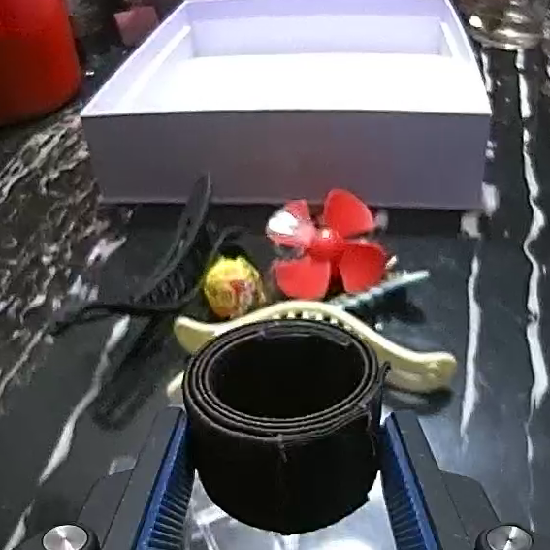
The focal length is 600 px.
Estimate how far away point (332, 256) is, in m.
0.257
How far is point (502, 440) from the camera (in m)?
0.208
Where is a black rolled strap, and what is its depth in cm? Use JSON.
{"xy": [281, 430], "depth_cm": 10.2}
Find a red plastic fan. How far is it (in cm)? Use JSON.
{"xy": [330, 250], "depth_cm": 25.7}
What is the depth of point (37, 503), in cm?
19.9
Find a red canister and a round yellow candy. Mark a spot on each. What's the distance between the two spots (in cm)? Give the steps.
Red canister: pixel (10, 32), depth ≈ 39.7 cm
Round yellow candy: pixel (233, 284), depth ≈ 25.0 cm
Gap in the image plane ≈ 26.6 cm
Depth gap = 39.7 - 25.0 = 14.7 cm
Distance = √(gap in the image plane² + depth gap²) = √(26.6² + 14.7²) = 30.4 cm
